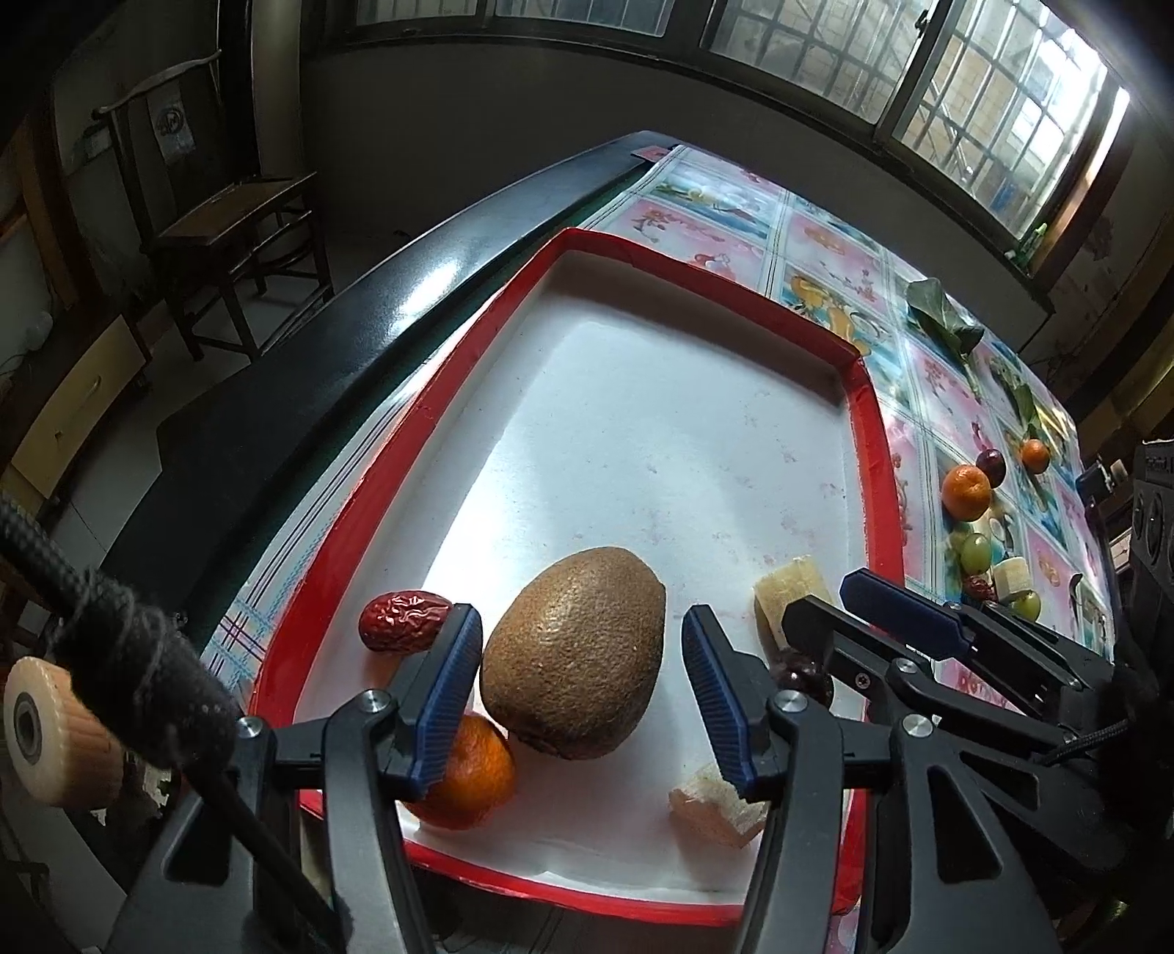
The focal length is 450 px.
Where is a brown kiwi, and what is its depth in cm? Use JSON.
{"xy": [577, 654], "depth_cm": 10.2}
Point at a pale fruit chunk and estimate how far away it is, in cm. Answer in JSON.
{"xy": [716, 804], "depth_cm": 9.9}
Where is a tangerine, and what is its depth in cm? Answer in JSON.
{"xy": [470, 771], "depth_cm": 9.5}
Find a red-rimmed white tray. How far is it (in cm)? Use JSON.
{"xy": [866, 412], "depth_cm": 21.7}
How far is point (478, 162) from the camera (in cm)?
113.0
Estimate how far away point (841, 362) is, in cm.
24.1
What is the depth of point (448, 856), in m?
0.103
